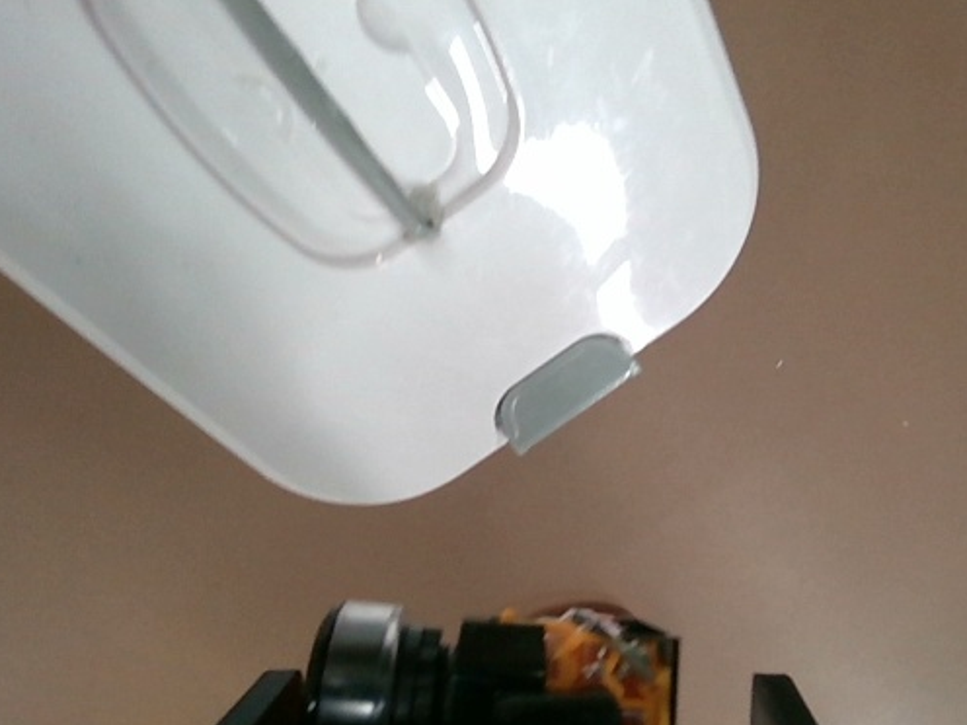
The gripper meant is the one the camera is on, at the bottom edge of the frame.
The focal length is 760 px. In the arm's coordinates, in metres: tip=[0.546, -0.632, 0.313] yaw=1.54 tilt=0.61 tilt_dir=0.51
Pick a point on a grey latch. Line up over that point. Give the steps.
Grey latch: at (597, 363)
Where the gripper would land: (403, 369)
Offset right in the picture ≈ 0.078 m
Offset up in the picture ≈ -0.011 m
Picture right, in the arm's axes = (cos(yaw), sin(yaw)) = (cos(1.54), sin(1.54)) = (0.031, 1.000)
Picture up, in the arm's axes = (-sin(yaw), cos(yaw)) = (-1.000, 0.031)
Move = offset right × picture right + offset up × picture up = 0.078 × (0.031, 1.000) + (-0.011) × (-1.000, 0.031) = (0.013, 0.078) m
New position = tip + move = (0.546, -0.632) + (0.013, 0.078) = (0.559, -0.554) m
Distance to move = √(0.013² + 0.078²) = 0.079 m
Already lined up (within 0.02 m)? 0.079 ≥ 0.02, so no
